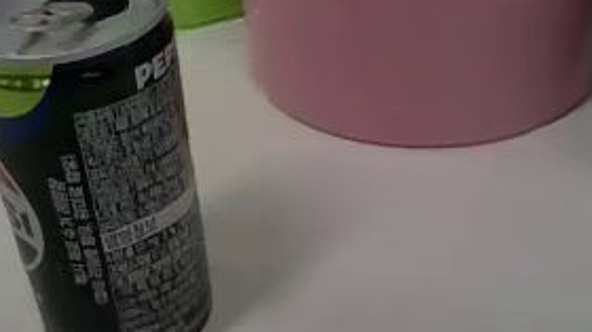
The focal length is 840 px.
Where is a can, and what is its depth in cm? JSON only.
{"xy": [79, 108], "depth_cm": 18.6}
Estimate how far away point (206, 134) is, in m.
0.341
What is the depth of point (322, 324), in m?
0.247
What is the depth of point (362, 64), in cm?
30.6
